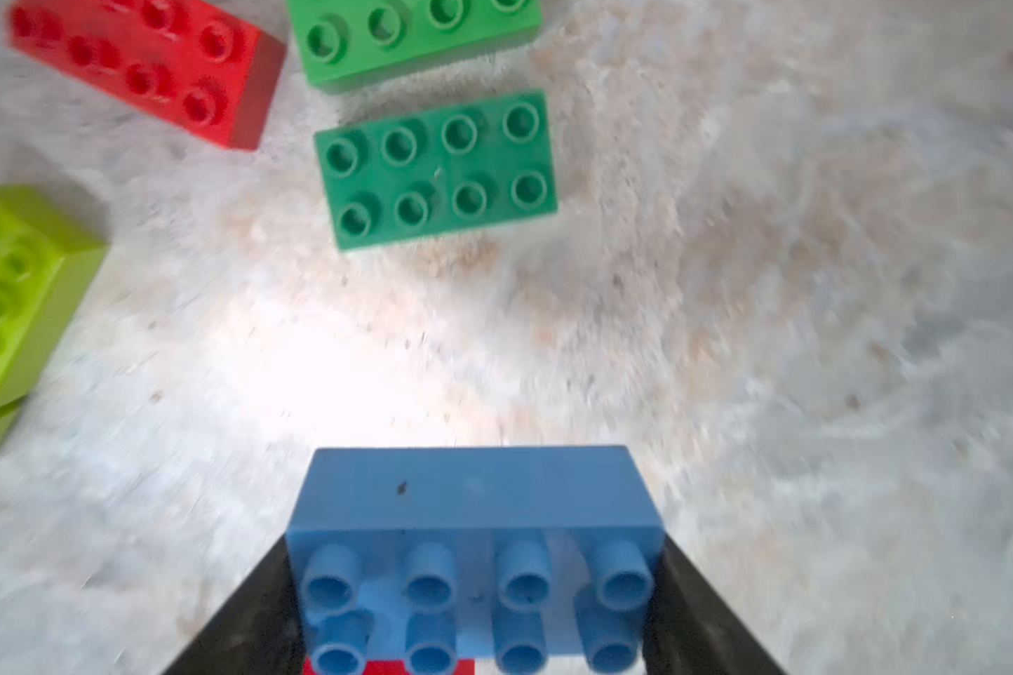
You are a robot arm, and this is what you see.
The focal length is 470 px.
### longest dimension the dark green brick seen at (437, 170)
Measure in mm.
68 mm

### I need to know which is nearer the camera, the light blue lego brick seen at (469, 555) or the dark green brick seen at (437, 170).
the light blue lego brick

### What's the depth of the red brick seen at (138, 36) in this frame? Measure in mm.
139 mm

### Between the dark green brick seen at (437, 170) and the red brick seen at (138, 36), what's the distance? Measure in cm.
9.5 cm

